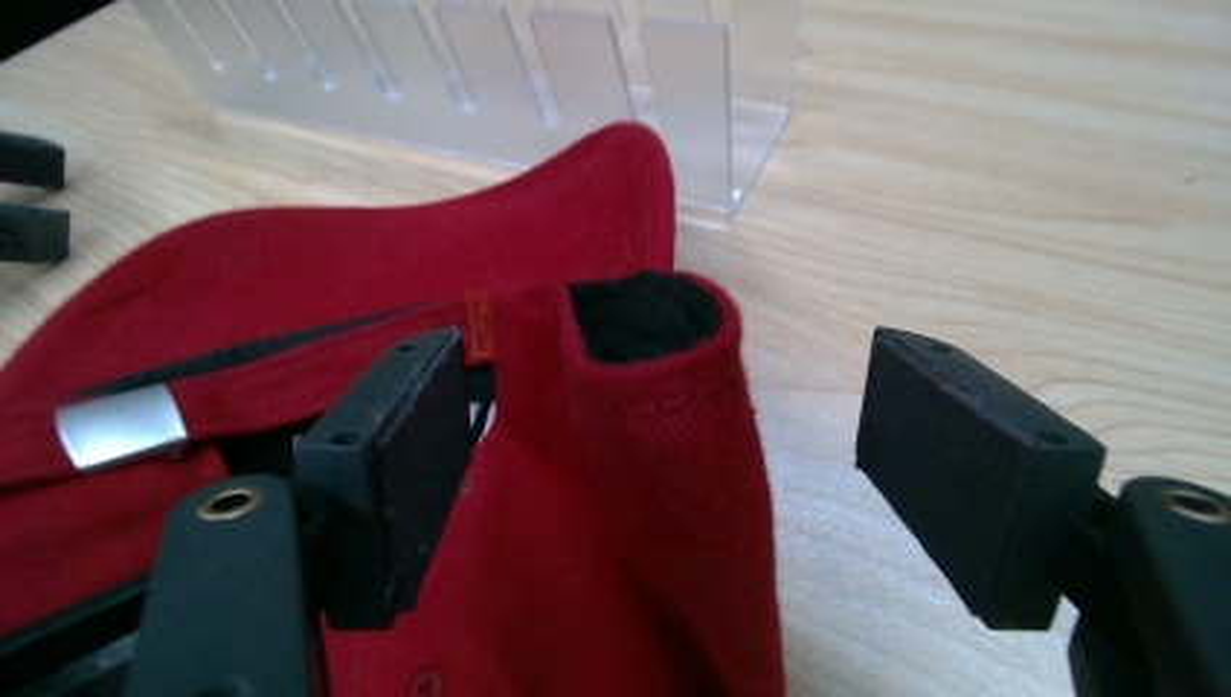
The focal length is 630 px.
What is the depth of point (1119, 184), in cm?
20.2
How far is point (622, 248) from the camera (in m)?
0.198
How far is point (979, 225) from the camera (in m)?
0.202
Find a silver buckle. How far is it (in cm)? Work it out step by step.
Position in the image: (126, 428)
Edge pixels: (113, 396), (129, 461)
Apparent span = √((129 - 113)² + (461 - 396)²) = 67 px
True span ≈ 1.9 cm
Depth = focal length × true span / apparent span = 630 × 1.9 / 67 = 17.9 cm
